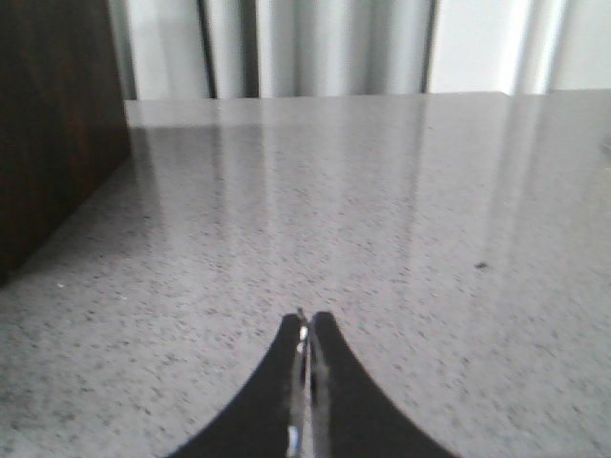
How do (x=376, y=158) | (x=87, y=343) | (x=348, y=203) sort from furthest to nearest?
(x=376, y=158) → (x=348, y=203) → (x=87, y=343)

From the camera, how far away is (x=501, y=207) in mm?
369

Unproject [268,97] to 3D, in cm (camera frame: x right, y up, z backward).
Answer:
(-6.3, 18.8, -72.6)

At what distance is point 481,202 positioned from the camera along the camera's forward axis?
37.7 cm

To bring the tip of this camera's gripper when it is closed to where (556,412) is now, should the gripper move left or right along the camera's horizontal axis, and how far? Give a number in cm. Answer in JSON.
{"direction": "right", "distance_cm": 10.1}

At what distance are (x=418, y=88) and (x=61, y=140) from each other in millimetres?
543

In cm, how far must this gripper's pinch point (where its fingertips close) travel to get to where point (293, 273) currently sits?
17.2

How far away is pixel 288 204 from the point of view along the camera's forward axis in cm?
38.0

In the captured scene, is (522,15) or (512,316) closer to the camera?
(512,316)

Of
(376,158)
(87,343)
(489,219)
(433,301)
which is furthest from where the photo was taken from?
(376,158)

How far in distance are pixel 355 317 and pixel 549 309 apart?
105 mm

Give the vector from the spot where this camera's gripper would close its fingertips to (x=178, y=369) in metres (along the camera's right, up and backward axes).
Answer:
(-0.061, -0.038, -0.100)

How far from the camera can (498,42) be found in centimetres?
69.5

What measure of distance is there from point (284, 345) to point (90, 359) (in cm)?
16.9

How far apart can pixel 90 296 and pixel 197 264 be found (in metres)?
0.06

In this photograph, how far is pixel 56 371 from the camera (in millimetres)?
218

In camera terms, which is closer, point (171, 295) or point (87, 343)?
point (87, 343)

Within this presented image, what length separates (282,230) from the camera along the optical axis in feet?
1.11

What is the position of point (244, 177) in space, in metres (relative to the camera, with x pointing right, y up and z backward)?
(-0.060, 0.038, -0.433)

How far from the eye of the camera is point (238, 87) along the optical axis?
0.72 meters

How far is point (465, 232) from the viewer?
1.092ft

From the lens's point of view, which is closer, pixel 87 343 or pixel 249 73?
pixel 87 343

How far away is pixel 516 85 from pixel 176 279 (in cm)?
63.7

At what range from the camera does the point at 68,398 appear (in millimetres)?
204

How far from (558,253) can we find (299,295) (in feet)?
0.57

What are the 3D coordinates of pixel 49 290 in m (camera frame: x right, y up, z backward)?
(-0.152, -0.042, -0.275)

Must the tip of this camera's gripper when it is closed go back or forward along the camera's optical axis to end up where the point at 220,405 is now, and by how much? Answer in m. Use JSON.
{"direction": "forward", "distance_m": 0.082}
